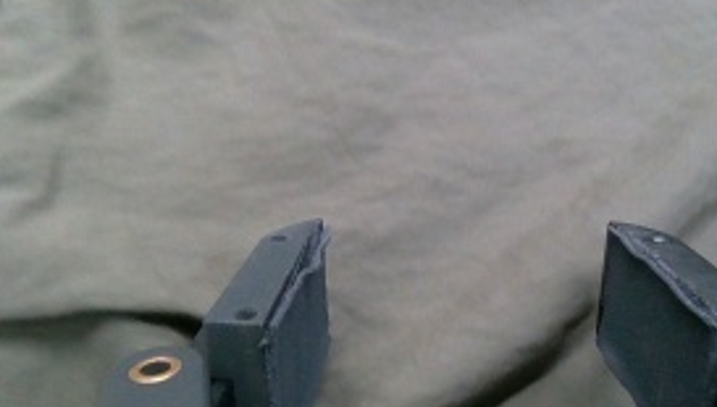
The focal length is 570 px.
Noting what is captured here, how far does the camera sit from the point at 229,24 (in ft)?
0.648

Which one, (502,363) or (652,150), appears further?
(652,150)

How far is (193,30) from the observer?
197mm

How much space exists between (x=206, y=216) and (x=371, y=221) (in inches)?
1.84

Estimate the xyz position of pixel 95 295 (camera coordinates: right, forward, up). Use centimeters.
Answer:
(-6.2, 14.1, -2.2)

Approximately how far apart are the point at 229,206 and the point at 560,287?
3.77 inches

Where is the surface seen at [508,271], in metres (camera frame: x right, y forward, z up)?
(0.042, 0.156, -0.019)

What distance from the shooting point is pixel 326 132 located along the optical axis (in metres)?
0.179

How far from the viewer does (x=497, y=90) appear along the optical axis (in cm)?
18.8

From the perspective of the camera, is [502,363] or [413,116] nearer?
[502,363]

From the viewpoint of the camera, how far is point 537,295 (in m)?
0.148

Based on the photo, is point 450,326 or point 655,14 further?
point 655,14

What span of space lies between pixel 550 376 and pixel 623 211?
5.6 centimetres

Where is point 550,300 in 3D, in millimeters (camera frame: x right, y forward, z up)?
(51, 146, -26)

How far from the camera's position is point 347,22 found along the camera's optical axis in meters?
0.196

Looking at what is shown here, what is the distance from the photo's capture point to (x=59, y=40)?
19.4 centimetres

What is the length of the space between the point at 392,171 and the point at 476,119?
0.034m

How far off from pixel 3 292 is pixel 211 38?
10.0 cm

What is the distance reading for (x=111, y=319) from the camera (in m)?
0.139

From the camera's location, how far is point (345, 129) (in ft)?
0.589

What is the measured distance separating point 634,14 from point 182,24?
15.8 centimetres
